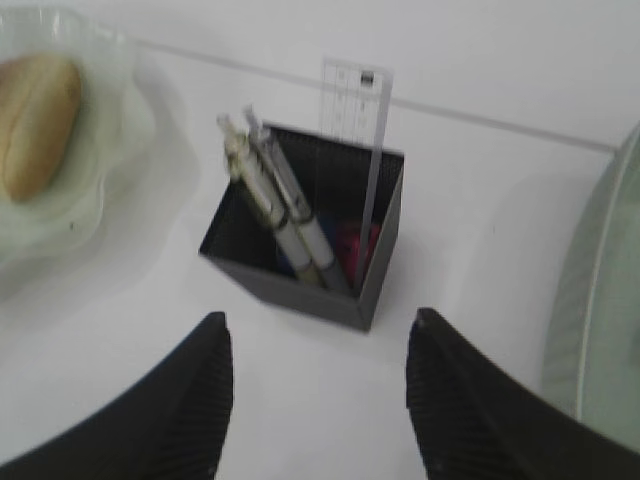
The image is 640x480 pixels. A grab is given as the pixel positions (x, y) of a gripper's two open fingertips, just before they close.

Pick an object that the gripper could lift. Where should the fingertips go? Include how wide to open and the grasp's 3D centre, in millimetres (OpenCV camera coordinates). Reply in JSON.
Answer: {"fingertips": [[268, 106], [430, 170]], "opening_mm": 84, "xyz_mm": [11, -38, 225]}

